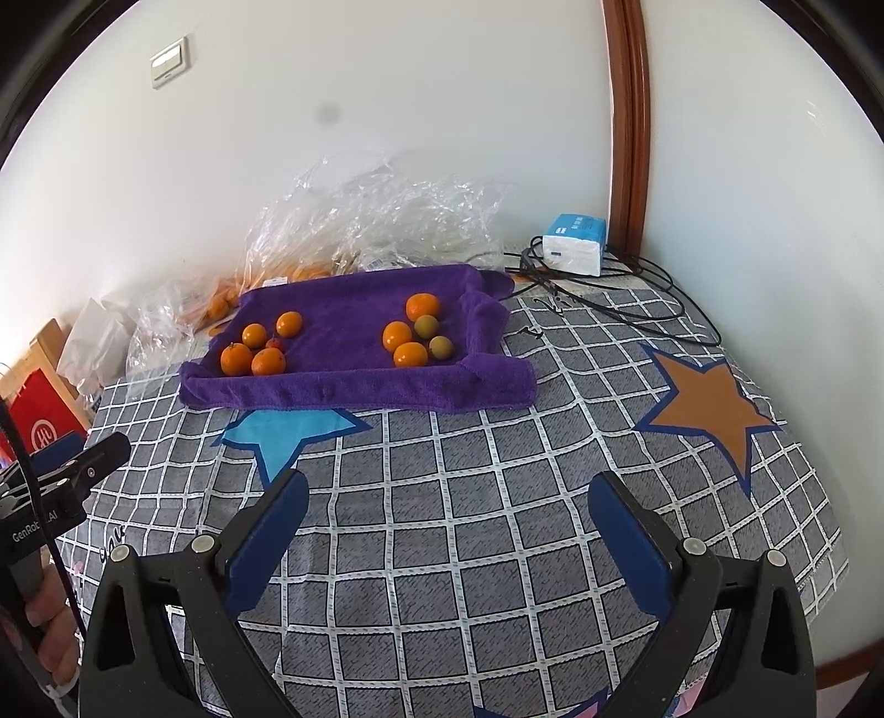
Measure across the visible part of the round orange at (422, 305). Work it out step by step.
Physical size ≈ 3.9 cm
Edges: (405, 309), (439, 303)
Apparent size = √((439 − 405)² + (309 − 303)²) = 35 px
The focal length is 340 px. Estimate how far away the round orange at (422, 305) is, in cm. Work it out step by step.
Distance = focal length × physical size ÷ apparent size = 340 × 3.9 ÷ 35 = 37.9 cm
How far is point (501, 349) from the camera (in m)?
0.353
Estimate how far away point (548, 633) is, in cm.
15.7
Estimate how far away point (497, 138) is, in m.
0.470
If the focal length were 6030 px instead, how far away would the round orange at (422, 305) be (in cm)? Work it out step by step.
Distance = focal length × physical size ÷ apparent size = 6030 × 3.9 ÷ 35 = 671.9 cm
